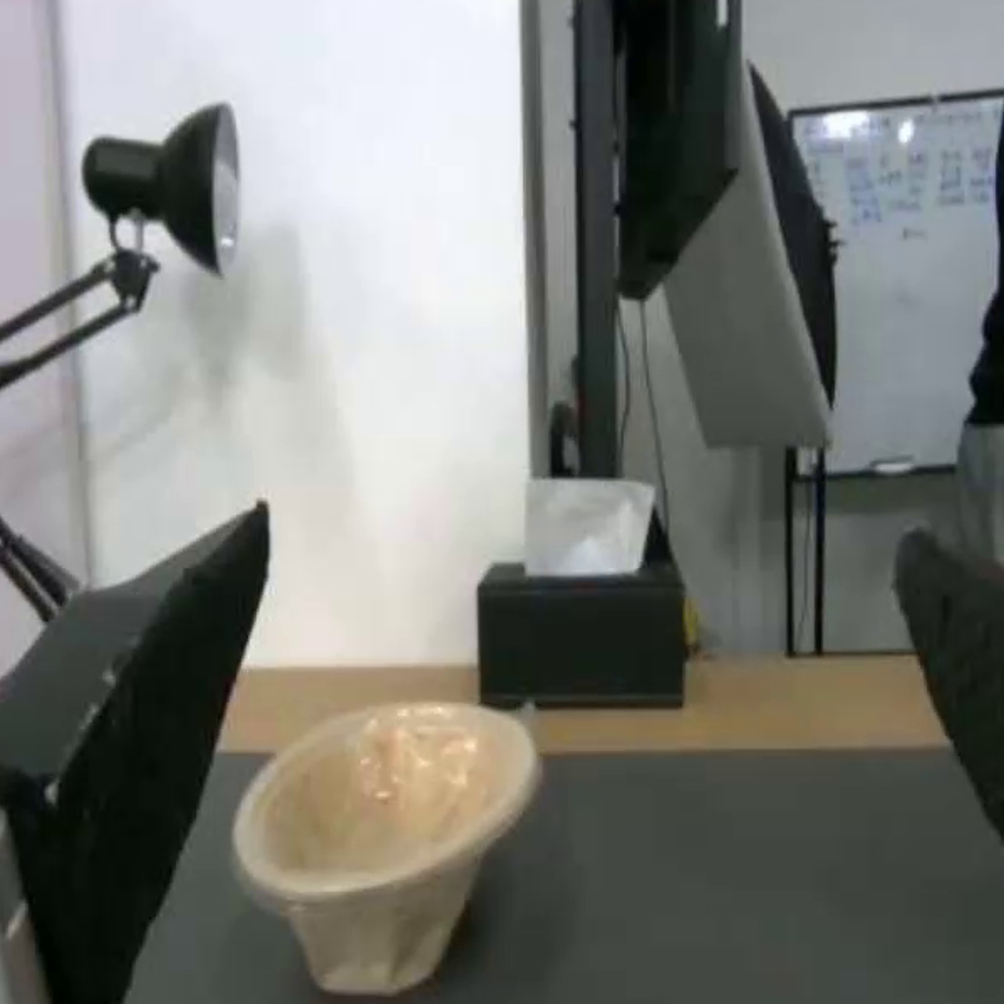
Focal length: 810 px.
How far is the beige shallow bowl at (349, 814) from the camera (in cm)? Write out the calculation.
Real size ≈ 12.9 cm
Endpoints: (266, 768), (473, 884)
Apparent size = sqrt((473 - 266)^2 + (884 - 768)^2) = 237 px
Distance = focal length * real size / apparent size = 810 * 12.9 / 237 = 44.1 cm
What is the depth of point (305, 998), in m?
0.404
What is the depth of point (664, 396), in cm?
294.9
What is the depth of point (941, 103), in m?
2.665
